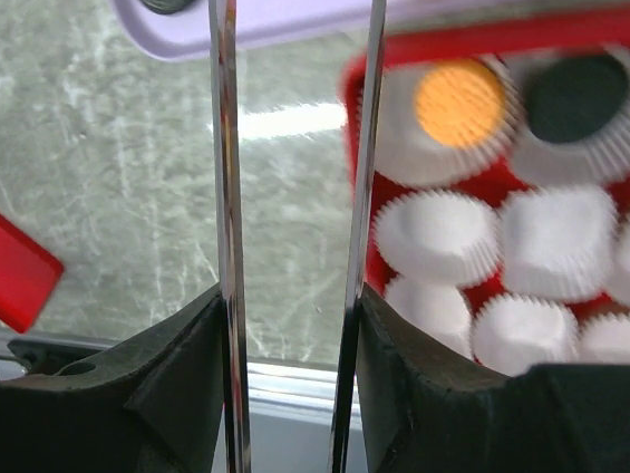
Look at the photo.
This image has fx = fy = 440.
far object the point at (529,302) vs the point at (345,386): the point at (529,302)
the point at (539,251) ↔ the point at (420,19) distance: 16.5 cm
more remote of the point at (610,396) and the point at (410,29): the point at (410,29)
distance between the point at (610,396) and the point at (410,29): 24.0 cm
the point at (611,140) observed depth: 22.4 cm
the point at (539,251) distance from lens: 28.9 cm
the point at (420,19) z distance from camera: 23.1 cm
